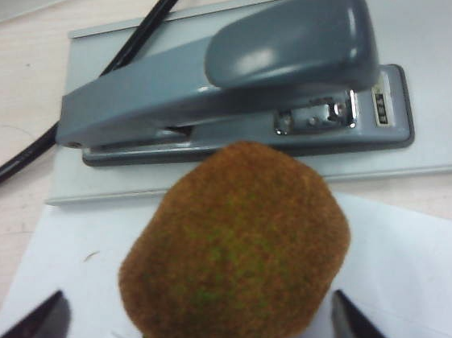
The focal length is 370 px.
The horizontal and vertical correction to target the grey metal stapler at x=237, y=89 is 9 mm right and 42 mm up.
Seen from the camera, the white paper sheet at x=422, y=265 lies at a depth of 125 mm.
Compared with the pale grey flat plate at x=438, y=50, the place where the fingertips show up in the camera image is lower.
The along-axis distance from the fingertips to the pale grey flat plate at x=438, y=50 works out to 82 mm.
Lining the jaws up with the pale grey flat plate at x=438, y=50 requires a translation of 87 mm right and 41 mm up.
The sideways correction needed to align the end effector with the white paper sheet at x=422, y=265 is 73 mm right.
